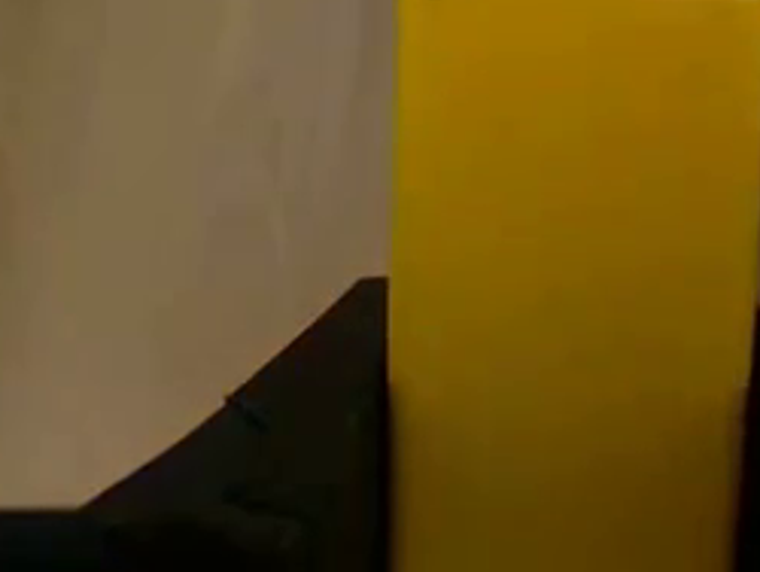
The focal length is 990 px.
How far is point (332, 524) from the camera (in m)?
0.066
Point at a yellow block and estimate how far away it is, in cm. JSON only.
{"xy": [579, 324], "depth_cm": 8.2}
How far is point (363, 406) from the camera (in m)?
0.076
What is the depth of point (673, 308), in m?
0.082
